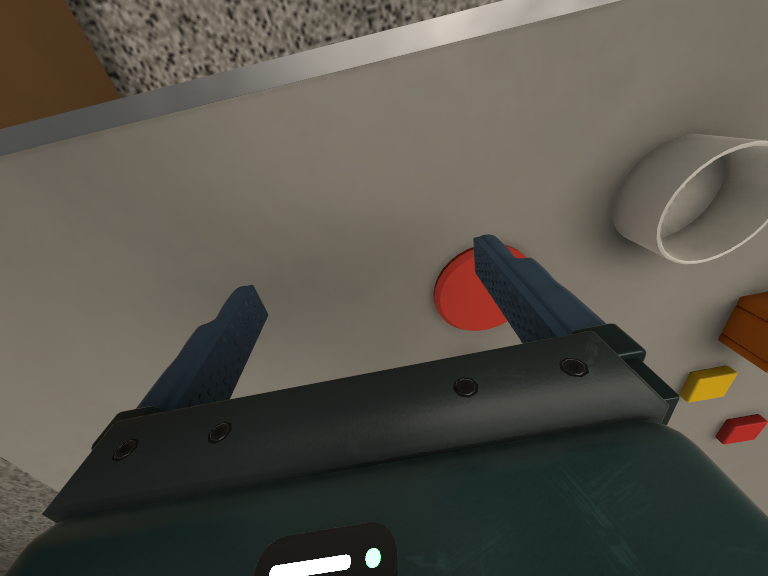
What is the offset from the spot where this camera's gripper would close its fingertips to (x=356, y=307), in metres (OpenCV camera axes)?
(-0.014, 0.022, 0.103)

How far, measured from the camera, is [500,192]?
0.211 m

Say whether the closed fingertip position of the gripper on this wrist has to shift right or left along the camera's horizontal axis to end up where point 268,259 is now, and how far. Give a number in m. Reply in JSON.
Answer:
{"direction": "left", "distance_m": 0.078}

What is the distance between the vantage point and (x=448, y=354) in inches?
11.44

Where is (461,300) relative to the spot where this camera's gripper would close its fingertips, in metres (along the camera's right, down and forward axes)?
(0.074, 0.015, 0.095)

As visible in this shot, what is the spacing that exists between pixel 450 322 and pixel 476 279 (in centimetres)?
4.6

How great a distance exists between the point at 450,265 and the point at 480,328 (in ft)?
0.231

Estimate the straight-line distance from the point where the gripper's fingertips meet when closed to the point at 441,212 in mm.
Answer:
95

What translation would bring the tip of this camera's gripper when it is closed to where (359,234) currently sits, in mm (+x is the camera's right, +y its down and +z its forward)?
(-9, -34, 68)

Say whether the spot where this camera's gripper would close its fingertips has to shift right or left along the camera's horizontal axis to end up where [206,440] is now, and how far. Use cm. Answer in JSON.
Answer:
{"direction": "left", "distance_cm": 2.6}

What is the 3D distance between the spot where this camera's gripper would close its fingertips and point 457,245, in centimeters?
10.6

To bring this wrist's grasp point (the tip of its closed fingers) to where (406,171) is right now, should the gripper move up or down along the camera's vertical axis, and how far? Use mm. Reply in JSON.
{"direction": "up", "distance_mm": 73}

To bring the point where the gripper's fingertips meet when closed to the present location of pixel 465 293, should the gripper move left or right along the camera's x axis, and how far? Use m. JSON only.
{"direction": "right", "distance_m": 0.076}

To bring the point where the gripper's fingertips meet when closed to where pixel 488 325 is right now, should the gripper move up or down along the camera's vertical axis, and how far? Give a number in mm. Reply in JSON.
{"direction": "down", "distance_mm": 38}

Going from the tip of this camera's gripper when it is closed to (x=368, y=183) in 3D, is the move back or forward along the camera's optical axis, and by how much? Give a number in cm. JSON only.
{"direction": "forward", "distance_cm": 5.0}

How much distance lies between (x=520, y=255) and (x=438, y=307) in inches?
2.98

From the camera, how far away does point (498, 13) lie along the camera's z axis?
6.27 inches

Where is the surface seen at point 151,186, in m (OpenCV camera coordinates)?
(-0.151, -0.066, 0.195)

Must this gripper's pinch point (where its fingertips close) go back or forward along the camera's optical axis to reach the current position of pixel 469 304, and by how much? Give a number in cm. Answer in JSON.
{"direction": "forward", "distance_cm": 9.8}

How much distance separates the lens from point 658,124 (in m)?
0.194
